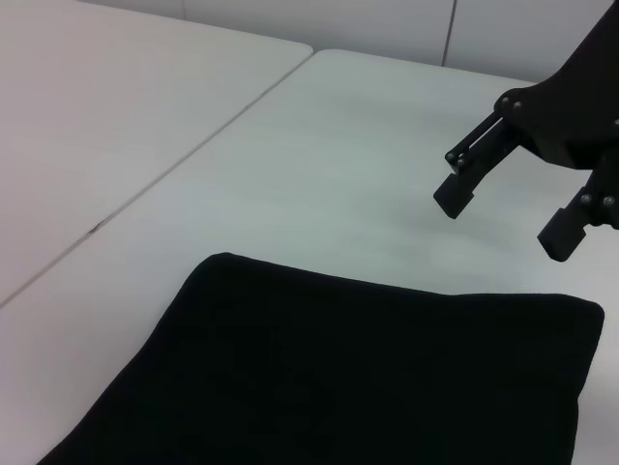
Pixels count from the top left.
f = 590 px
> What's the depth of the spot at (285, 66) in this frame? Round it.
73 centimetres.
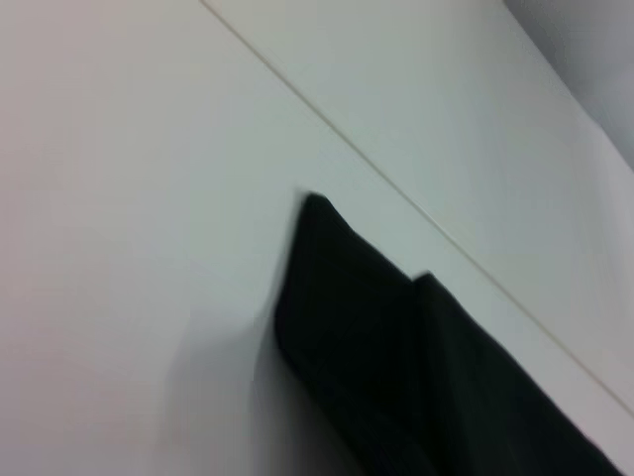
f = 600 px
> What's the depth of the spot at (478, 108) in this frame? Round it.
57 centimetres.
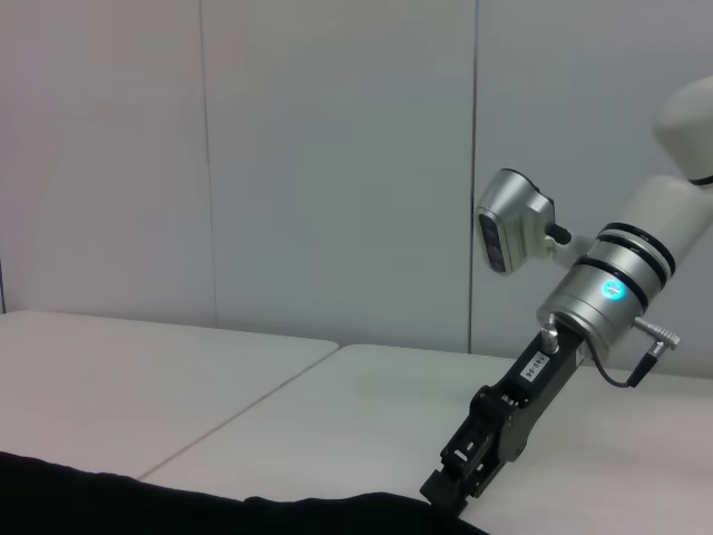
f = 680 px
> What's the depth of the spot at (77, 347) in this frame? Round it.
91 centimetres.
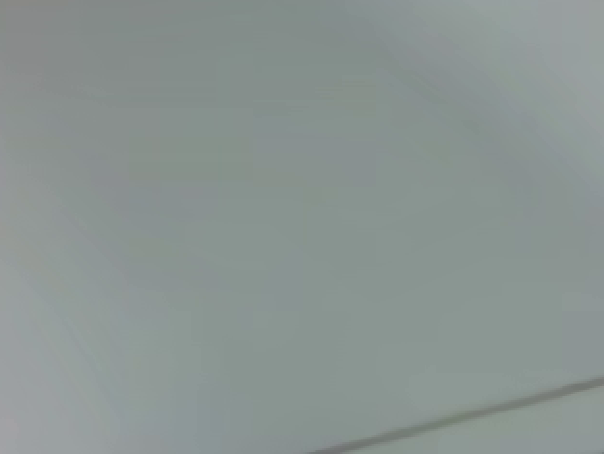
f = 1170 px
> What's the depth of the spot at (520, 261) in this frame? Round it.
51 centimetres.
